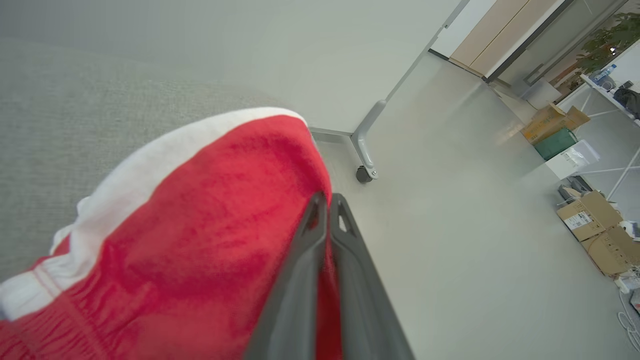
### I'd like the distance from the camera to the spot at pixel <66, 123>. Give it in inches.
The depth is 7.1 inches.

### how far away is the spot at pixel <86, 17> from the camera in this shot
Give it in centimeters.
The spot at pixel <86, 17> sits about 40.9 centimeters away.

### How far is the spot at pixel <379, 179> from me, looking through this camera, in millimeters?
That's 1041 millimeters.

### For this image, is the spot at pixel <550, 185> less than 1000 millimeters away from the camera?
No.

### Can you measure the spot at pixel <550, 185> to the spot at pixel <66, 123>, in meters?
approx 2.817 meters

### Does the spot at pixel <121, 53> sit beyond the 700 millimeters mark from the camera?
No.

